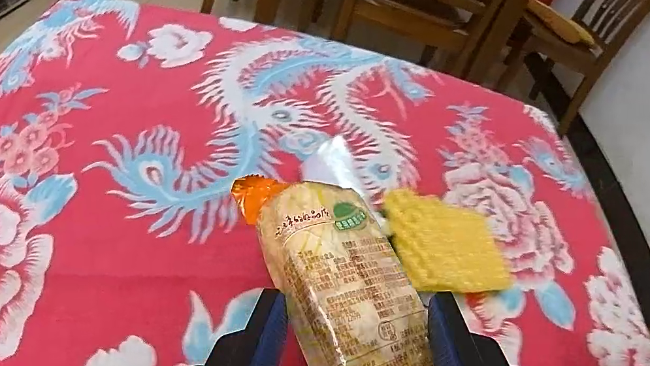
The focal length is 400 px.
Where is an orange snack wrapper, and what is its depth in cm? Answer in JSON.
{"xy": [357, 316], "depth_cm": 11.3}
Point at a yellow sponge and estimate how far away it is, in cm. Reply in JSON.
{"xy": [444, 246], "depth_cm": 21.0}
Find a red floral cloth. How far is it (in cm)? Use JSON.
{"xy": [60, 240], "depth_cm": 16.5}
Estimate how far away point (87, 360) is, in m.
0.14
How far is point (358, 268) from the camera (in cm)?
12.1
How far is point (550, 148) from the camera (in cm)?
40.1
